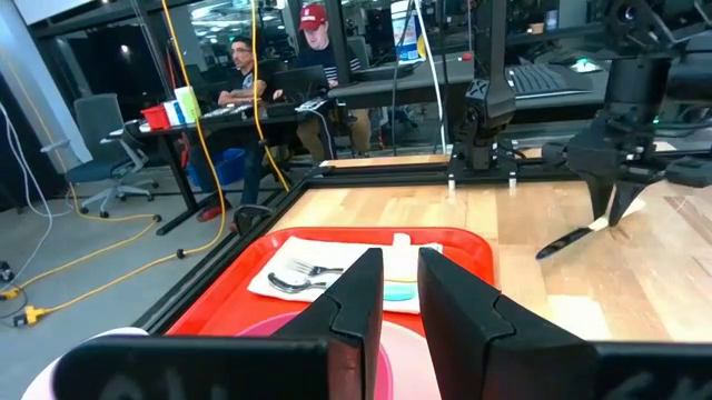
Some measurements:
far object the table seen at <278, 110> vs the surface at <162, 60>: The surface at <162, 60>.
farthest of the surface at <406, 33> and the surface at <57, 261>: The surface at <57, 261>.
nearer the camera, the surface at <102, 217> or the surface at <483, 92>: The surface at <483, 92>.
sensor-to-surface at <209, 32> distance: 3.43 m.
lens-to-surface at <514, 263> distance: 0.45 m.
